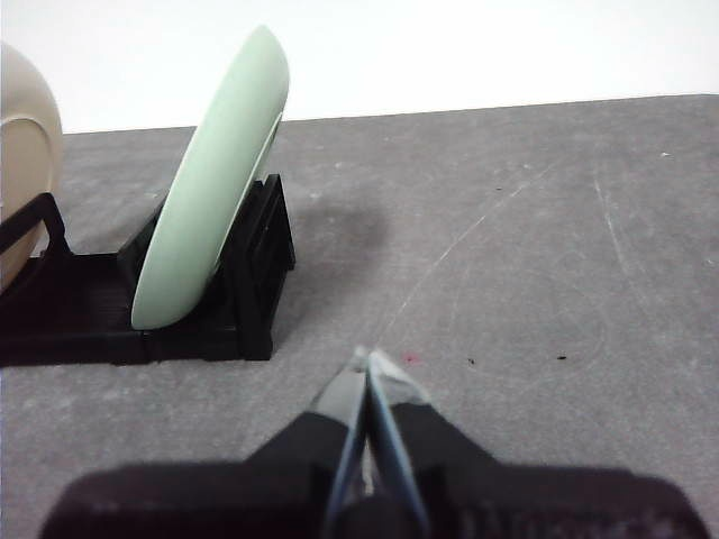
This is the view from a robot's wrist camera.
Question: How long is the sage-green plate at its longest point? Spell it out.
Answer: seventeen centimetres

